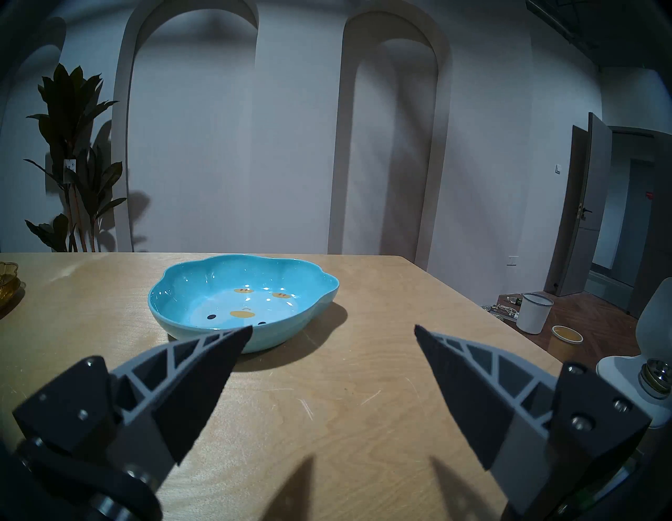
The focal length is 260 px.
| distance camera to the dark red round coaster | Not in frame |
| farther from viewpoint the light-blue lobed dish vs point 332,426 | The light-blue lobed dish |
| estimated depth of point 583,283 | 260 cm |
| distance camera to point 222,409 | 19 cm |
